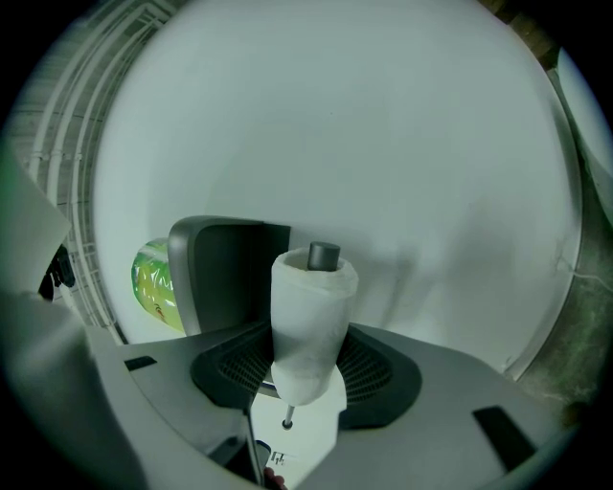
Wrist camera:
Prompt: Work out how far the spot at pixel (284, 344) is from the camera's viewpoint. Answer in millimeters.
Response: 77 mm

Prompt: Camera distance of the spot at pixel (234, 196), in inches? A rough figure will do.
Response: 6 in

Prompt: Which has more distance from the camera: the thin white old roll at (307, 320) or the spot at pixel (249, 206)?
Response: the spot at pixel (249, 206)

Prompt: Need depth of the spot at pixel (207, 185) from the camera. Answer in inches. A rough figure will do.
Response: 6 in

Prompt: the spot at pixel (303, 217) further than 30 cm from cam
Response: no

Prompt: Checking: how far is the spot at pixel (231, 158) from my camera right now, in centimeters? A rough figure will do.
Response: 14 cm

